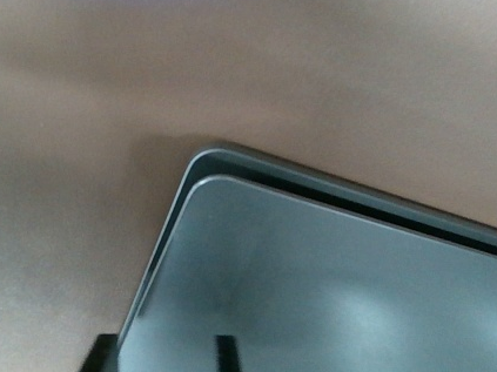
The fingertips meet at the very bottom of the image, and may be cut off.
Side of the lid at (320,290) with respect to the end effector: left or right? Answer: right
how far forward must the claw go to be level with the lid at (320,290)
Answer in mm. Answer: 17 millimetres
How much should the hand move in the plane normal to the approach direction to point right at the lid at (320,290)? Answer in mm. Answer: right: 60 millimetres, up: 21 millimetres
